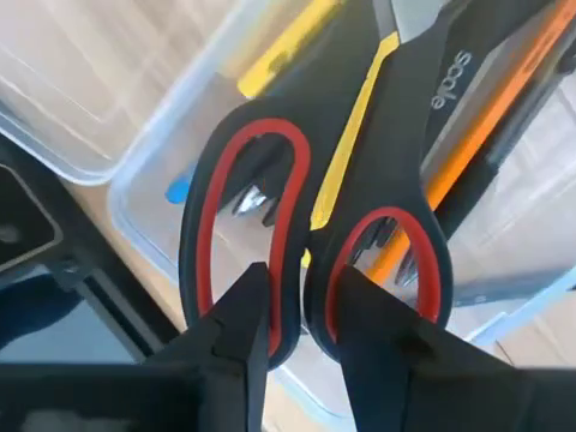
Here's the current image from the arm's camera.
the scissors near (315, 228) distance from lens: 9.6 cm
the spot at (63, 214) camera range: 16.7 cm
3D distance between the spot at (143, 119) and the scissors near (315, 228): 10.3 cm
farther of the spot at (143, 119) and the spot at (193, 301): the spot at (143, 119)
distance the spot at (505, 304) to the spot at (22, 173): 21.2 cm
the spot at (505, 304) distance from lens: 16.3 cm
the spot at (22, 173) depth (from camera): 15.9 cm
